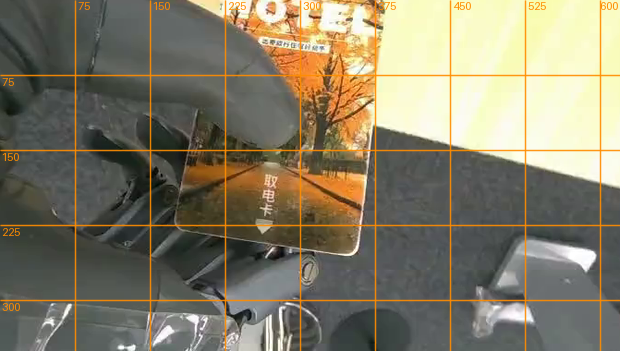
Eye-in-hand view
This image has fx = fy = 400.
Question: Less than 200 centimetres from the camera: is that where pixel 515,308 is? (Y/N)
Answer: Y

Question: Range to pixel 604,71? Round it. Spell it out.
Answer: Twenty-eight centimetres

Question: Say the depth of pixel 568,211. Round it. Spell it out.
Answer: One hundred twenty-one centimetres

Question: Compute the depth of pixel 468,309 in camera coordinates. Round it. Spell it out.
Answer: One hundred thirty-five centimetres

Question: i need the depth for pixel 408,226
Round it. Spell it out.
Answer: One hundred fifteen centimetres

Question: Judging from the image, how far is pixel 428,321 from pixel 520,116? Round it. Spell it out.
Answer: One hundred twenty-one centimetres

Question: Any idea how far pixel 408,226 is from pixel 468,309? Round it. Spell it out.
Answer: Forty-four centimetres

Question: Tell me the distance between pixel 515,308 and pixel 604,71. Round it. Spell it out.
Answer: One hundred twenty centimetres

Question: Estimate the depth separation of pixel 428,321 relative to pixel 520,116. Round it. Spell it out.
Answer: One hundred six centimetres

